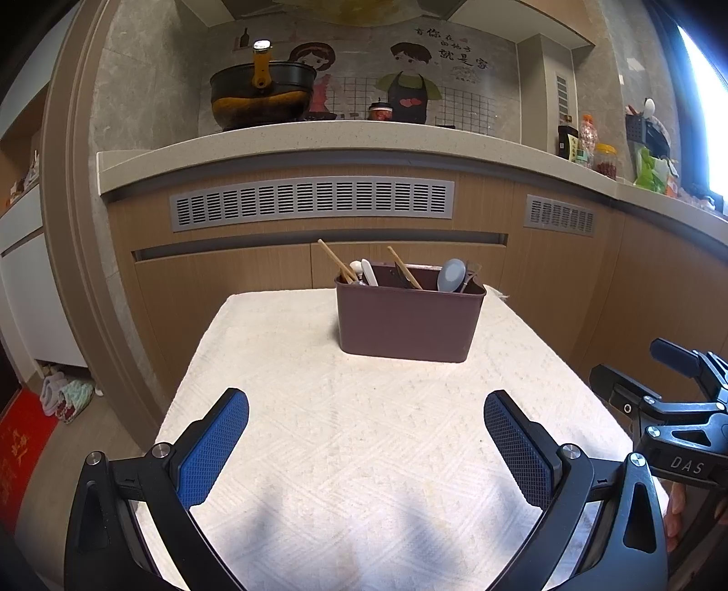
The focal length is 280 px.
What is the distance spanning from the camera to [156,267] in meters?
0.504

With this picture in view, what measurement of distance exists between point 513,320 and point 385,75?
99.9cm

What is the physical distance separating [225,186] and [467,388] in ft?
1.761

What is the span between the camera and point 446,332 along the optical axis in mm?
348

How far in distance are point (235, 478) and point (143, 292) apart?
1.856 feet

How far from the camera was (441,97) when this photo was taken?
2.818ft

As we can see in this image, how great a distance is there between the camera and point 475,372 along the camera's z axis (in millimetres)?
345

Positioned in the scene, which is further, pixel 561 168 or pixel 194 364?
pixel 561 168

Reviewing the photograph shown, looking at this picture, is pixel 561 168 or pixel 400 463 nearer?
pixel 400 463

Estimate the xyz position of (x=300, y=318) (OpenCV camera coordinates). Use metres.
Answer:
(-0.108, 0.018, 0.461)

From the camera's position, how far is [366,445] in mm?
249

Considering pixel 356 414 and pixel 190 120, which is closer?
pixel 356 414

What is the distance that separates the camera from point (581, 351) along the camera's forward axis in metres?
0.746

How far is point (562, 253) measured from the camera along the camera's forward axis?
1.989ft

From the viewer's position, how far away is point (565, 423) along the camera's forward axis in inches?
9.81

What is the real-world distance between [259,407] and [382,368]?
162mm

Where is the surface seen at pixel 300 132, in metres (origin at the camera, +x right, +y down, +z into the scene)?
(-0.113, -0.308, 0.412)

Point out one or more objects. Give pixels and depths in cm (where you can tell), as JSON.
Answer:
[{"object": "red mat", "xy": [21, 450]}, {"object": "white cloth", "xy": [355, 432], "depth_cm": 26.4}, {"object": "grey-blue spoon", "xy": [451, 274], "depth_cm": 36.9}, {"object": "brown plastic utensil holder", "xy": [406, 320], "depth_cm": 34.4}, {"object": "stone counter", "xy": [319, 136], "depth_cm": 42.1}, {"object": "white spoon", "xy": [370, 272], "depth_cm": 35.8}]
